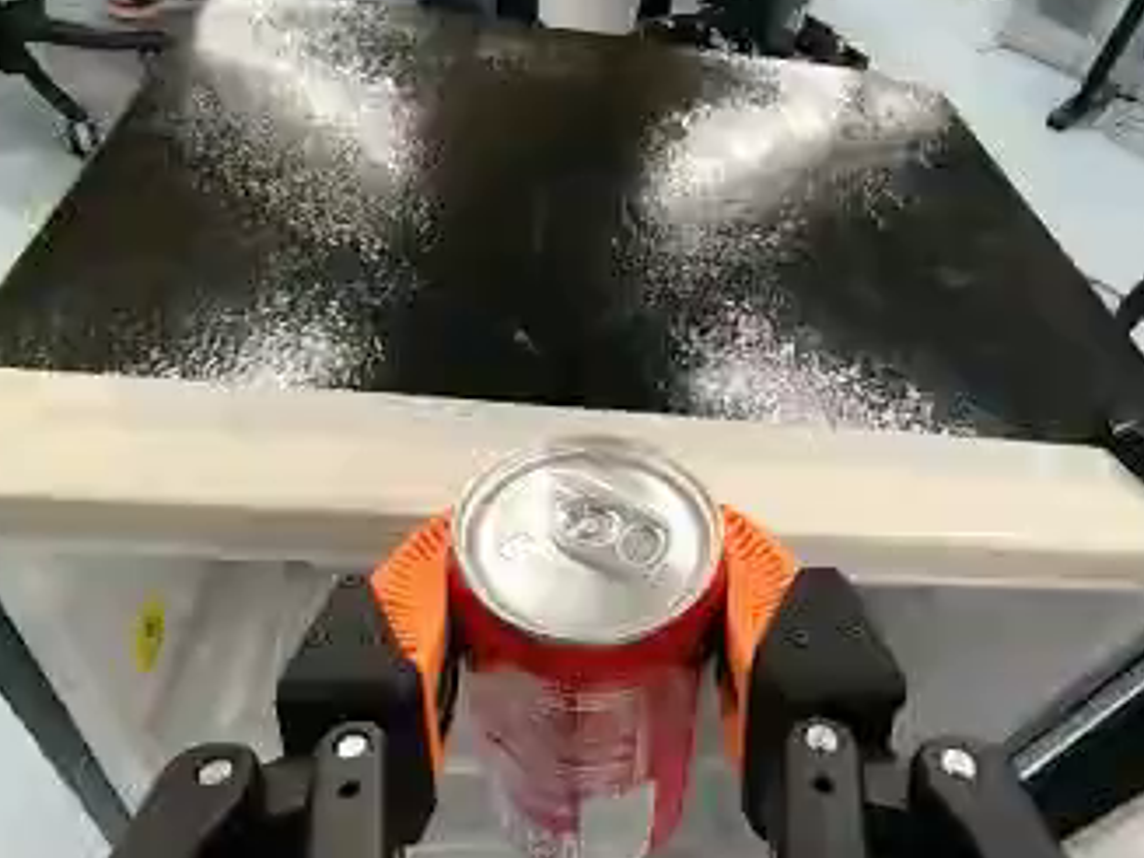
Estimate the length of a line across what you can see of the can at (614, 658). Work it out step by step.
Real size ~ 4.7 cm
Endpoints: (467, 658), (701, 658)
Apparent size = 701 - 467 = 234 px
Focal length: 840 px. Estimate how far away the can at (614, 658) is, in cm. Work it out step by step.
Depth = focal length * real size / apparent size = 840 * 4.7 / 234 = 16.9 cm
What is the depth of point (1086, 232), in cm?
222.9
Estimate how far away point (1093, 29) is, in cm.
298.2
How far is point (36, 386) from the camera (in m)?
0.26
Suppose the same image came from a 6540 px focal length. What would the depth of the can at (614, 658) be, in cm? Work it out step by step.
Depth = focal length * real size / apparent size = 6540 * 4.7 / 234 = 131.4 cm
